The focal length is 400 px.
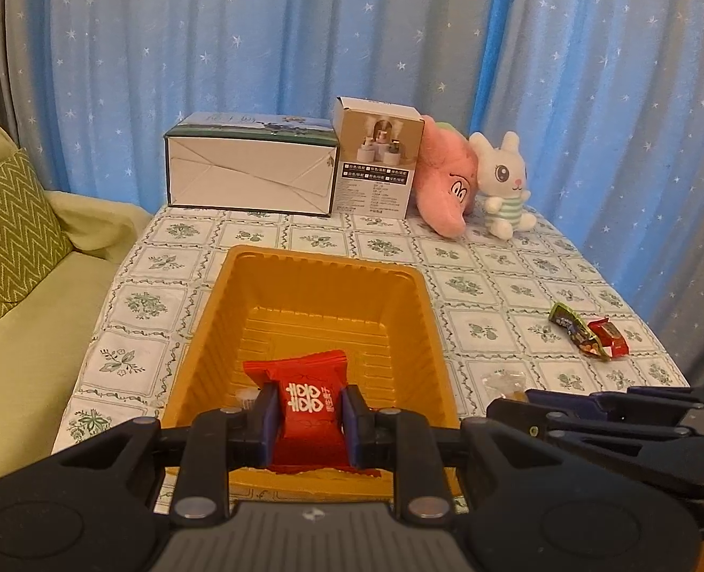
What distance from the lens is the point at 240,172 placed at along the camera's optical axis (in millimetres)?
597

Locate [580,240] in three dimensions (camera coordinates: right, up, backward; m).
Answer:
(0.649, 0.131, -0.992)

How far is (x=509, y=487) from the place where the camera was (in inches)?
2.49

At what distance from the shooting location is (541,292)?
0.579m

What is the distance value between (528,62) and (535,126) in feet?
0.497

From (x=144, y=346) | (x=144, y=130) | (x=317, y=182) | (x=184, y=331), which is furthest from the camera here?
(x=144, y=130)

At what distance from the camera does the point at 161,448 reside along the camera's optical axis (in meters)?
0.084

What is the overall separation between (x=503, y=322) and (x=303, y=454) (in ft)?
1.424

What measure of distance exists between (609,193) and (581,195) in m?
0.088

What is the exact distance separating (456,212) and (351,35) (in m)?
0.484

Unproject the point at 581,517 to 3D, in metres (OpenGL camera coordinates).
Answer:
(0.041, -0.039, -0.052)

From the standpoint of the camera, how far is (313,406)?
0.461ft

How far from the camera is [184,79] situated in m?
0.858

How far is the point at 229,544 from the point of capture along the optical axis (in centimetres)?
4.9

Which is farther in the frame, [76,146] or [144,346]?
[76,146]

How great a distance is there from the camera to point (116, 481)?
58 millimetres

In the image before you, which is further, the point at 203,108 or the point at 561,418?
the point at 203,108

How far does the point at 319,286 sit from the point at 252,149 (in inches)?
10.85

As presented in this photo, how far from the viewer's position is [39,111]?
2.945ft

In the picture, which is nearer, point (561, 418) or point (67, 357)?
point (561, 418)

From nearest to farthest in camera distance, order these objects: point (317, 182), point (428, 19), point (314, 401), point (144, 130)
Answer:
point (314, 401)
point (317, 182)
point (428, 19)
point (144, 130)

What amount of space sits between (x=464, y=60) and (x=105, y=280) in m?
1.044

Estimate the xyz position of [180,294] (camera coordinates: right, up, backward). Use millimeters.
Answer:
(-202, -9, -441)
